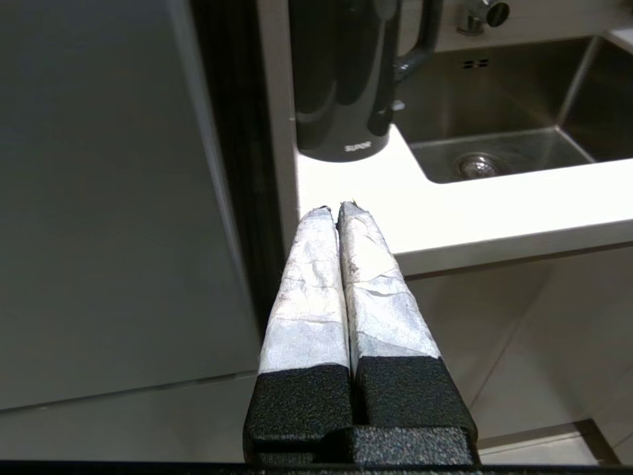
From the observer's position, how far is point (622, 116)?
824 millimetres

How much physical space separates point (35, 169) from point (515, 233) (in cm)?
43.9

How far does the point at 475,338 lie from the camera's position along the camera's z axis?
0.651m

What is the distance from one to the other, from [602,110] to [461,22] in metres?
0.327

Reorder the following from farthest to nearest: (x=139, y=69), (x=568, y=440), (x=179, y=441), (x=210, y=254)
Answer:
1. (x=568, y=440)
2. (x=179, y=441)
3. (x=210, y=254)
4. (x=139, y=69)

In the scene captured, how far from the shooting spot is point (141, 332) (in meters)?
0.326

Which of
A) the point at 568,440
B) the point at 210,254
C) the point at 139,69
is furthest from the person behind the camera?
the point at 568,440

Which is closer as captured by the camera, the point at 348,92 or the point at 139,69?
the point at 139,69

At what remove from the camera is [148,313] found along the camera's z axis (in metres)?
0.311

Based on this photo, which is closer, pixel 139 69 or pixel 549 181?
pixel 139 69

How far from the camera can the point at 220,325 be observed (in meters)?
0.339

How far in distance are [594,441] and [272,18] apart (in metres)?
1.281

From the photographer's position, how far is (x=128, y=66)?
0.618 feet

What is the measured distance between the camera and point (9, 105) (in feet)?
0.621

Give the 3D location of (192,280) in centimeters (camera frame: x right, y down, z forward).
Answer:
(-8.6, 3.0, 29.4)

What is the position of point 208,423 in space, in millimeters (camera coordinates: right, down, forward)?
(-119, 205, 462)

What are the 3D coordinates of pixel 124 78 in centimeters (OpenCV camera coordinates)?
(-8.8, -7.2, 19.2)

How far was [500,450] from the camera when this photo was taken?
1.111 m

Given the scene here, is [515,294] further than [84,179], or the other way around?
[515,294]

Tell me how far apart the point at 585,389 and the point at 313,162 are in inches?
30.25

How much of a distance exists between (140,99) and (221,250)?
4.35 inches

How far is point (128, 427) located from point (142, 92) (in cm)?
37.2

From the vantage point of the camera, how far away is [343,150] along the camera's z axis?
547mm
